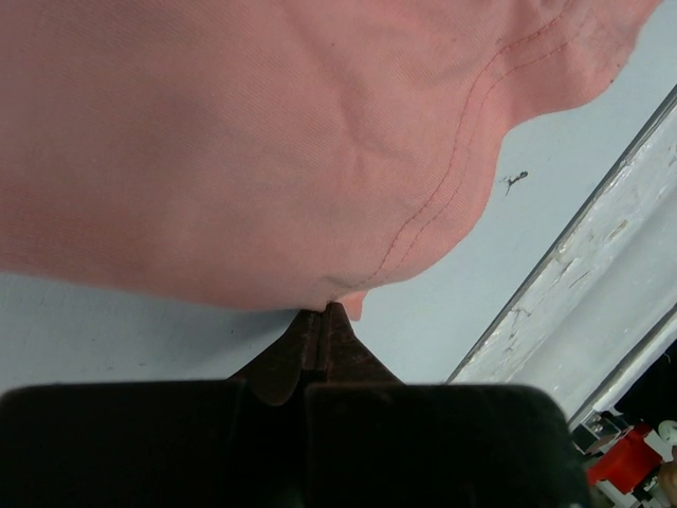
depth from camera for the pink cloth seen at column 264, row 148 9.3 centimetres
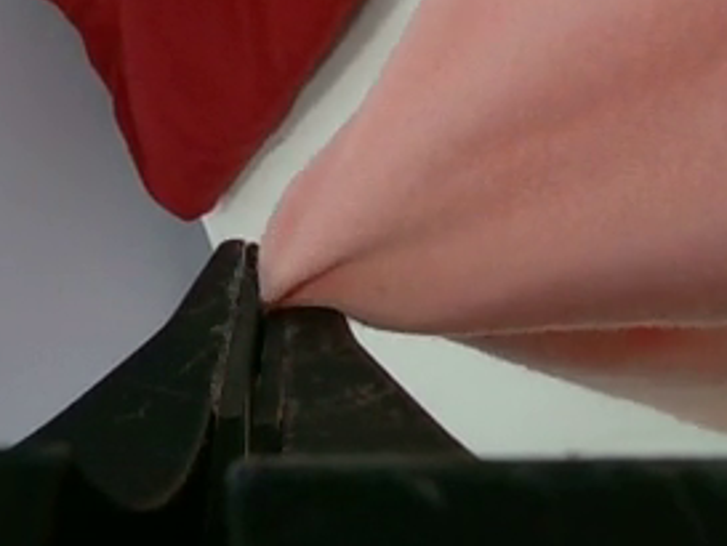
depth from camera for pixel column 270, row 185 45.6 centimetres
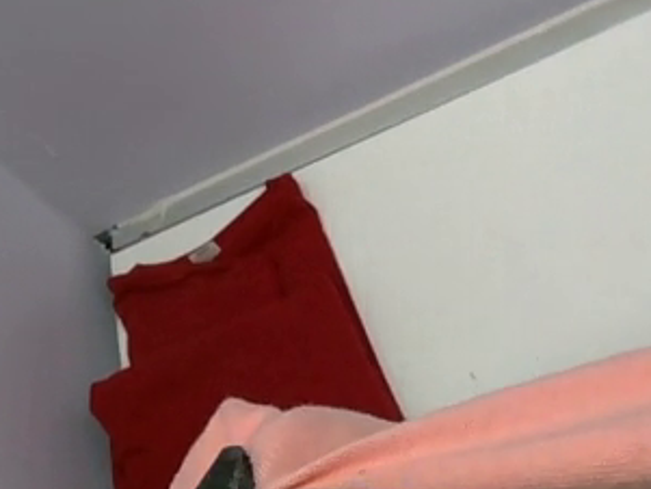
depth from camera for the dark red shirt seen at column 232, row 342 63.1 centimetres
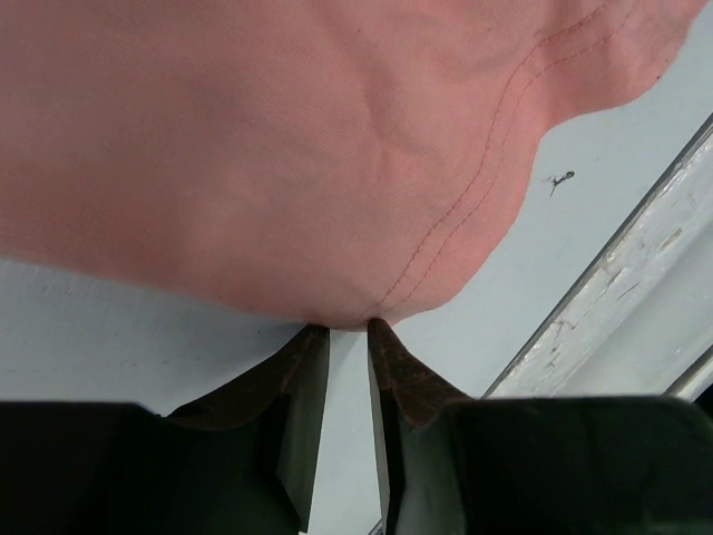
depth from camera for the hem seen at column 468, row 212 13.0 centimetres
